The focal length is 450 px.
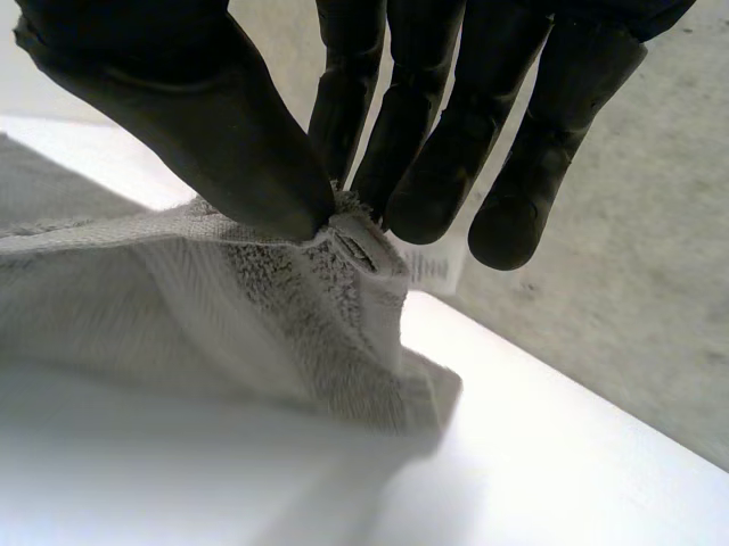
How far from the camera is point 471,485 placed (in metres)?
0.334

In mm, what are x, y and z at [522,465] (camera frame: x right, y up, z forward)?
(135, -165, 373)

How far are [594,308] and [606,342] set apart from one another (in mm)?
43

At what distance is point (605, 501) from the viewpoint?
1.214ft

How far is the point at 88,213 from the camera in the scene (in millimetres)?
491

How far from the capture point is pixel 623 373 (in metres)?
0.528

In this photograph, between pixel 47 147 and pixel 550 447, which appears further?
pixel 47 147

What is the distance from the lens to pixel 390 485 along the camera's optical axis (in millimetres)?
311

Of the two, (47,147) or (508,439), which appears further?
(47,147)

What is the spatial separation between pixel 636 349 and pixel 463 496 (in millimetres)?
322

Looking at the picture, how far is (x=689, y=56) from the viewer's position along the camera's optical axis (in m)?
0.453

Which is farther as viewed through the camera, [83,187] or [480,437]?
[83,187]

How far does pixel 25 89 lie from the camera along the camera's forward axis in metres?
0.692

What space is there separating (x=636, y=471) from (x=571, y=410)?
82mm

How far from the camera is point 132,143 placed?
77.3cm

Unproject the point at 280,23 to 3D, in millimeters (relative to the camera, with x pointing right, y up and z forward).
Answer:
(-126, 391, 707)

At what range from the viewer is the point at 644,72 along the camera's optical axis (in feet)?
1.555

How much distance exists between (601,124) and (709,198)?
0.437 feet

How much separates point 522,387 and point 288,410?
28.7 cm

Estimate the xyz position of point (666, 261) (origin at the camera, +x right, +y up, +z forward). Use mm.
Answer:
(337, 9, 489)

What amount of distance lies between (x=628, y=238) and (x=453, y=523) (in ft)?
1.242
